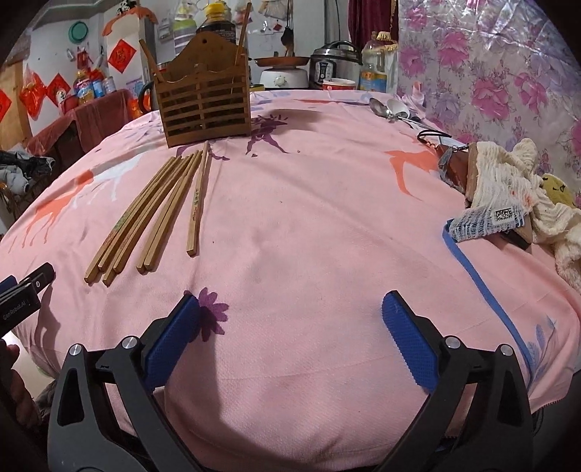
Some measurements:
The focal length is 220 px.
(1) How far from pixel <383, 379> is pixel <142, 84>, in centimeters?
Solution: roughly 278.2 cm
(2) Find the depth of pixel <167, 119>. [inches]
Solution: The depth is 11.1 in.
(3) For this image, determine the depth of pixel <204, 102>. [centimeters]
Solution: That's 27.7 cm.
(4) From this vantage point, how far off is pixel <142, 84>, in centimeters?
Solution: Close to 160.1 cm.
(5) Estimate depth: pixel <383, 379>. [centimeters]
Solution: Close to 7.9 cm.
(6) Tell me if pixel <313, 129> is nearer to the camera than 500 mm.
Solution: Yes.
